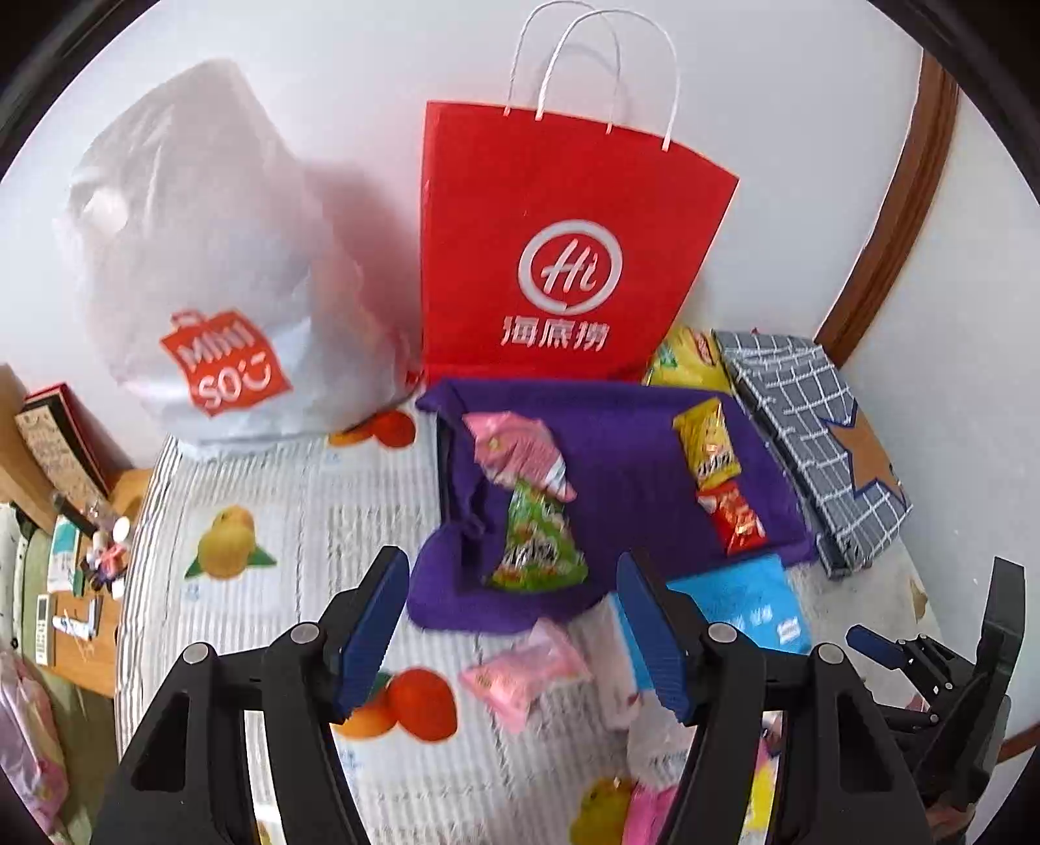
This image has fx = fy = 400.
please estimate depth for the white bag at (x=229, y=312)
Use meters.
0.198 m
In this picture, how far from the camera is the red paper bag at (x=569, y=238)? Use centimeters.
26.6 cm
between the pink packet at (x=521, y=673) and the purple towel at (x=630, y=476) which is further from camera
the purple towel
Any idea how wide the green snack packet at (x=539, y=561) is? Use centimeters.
5.3 cm
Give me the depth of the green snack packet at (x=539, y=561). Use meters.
0.247 m
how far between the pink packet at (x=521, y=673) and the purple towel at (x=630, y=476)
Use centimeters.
20.6 cm
